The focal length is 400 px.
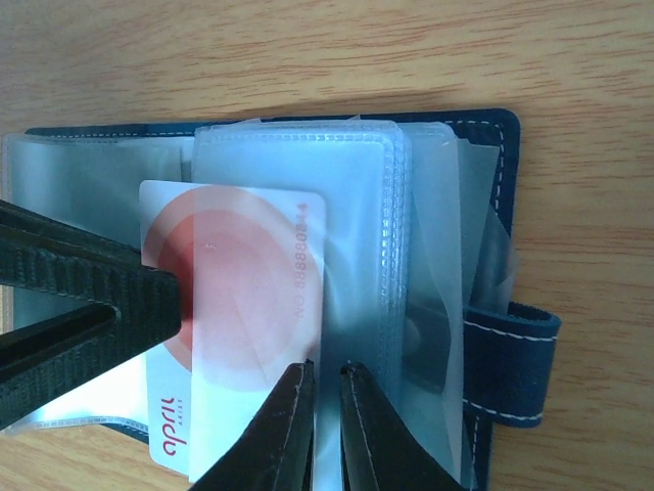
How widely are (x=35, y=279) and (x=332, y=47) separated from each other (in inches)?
3.31

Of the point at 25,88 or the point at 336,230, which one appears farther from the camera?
the point at 25,88

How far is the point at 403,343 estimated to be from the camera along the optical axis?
0.086m

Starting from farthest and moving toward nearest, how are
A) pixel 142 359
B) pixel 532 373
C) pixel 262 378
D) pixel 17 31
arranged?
pixel 17 31 → pixel 142 359 → pixel 262 378 → pixel 532 373

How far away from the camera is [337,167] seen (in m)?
0.084

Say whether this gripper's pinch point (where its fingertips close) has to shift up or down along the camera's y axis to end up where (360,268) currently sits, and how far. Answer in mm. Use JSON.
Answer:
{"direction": "up", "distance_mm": 28}

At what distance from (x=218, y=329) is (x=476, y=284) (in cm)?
6.3

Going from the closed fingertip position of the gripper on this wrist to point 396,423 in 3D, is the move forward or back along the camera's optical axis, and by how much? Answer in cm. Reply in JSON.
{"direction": "back", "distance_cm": 3.0}

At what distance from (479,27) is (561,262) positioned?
5.3cm

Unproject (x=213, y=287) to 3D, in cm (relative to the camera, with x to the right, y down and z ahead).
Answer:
(-2.8, 1.1, 10.1)

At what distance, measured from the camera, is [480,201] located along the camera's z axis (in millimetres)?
84

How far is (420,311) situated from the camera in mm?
84

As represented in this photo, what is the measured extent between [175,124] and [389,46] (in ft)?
0.214

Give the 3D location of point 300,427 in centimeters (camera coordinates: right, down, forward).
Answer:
(-0.4, 3.4, 7.3)

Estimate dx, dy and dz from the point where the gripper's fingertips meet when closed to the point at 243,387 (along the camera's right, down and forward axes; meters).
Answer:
(-0.021, 0.002, 0.004)

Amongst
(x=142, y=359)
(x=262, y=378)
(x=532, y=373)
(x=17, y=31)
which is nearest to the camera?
(x=532, y=373)

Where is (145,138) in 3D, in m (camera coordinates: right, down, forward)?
(-0.052, -0.030, 0.117)

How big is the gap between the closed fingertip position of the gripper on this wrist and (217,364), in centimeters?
2.9

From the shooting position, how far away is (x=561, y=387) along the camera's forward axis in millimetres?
87

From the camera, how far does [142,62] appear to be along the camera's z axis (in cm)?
12.3

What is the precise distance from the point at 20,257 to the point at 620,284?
0.391ft

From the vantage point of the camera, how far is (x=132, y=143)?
0.118 meters

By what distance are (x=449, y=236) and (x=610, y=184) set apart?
3.4cm

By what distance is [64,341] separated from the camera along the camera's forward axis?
8.6cm

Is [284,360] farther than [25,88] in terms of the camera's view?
No

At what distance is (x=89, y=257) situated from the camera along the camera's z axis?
0.286 ft

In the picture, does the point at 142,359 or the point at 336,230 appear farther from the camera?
the point at 142,359
